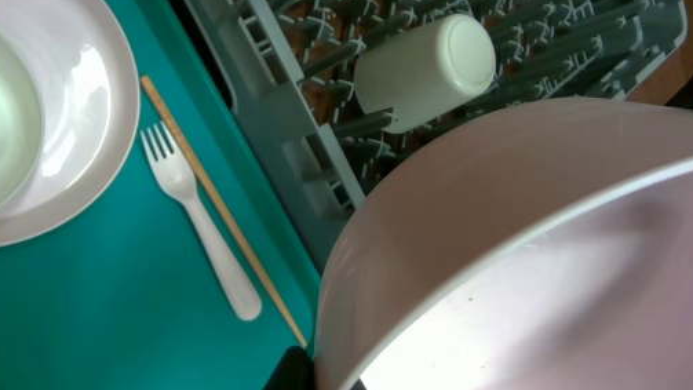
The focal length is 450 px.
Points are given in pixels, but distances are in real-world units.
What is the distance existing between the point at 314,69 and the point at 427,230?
281 millimetres

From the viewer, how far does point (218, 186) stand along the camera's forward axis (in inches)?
13.07

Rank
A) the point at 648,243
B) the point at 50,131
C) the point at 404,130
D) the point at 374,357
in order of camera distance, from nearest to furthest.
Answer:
the point at 374,357 < the point at 648,243 < the point at 50,131 < the point at 404,130

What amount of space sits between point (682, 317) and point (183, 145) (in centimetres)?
28.8

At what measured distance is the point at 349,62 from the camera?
375mm

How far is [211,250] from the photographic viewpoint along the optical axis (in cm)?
32.1

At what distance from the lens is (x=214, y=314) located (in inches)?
12.90

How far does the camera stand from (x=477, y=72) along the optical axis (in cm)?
31.3

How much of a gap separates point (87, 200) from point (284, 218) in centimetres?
14.0

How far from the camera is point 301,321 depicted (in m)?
0.37

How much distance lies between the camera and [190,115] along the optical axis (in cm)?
32.2

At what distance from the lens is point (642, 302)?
0.416 feet

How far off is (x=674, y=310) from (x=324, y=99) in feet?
0.97

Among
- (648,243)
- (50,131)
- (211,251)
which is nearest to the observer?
(648,243)

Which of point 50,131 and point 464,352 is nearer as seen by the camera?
point 464,352

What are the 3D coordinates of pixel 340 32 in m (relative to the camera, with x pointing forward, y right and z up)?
(0.384, -0.005, 0.138)

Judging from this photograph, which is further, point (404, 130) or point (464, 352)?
point (404, 130)

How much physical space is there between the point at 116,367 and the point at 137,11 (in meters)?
0.24

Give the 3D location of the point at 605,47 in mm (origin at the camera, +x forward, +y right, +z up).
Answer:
(570, 314, 179)

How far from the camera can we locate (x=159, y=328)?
0.31 metres

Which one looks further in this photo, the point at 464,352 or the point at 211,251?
the point at 211,251

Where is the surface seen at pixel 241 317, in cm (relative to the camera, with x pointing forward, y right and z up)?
(33.4, -8.0, -9.4)
